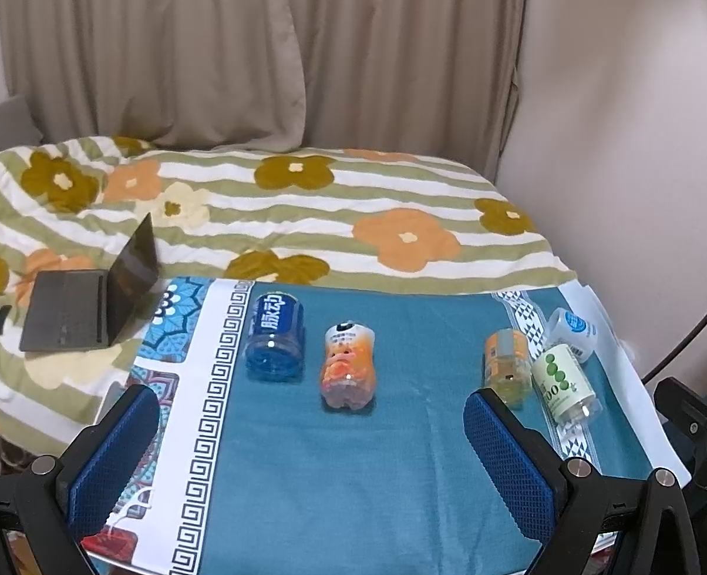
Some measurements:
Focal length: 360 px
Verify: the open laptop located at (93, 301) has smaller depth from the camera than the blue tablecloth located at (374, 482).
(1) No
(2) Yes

1

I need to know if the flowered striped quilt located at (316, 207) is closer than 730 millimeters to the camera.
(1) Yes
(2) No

2

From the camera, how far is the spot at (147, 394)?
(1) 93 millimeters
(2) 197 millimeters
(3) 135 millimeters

1

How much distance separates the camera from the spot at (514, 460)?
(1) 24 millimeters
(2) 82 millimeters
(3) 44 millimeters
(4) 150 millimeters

2

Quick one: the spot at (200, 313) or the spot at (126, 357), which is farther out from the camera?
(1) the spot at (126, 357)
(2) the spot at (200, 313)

1

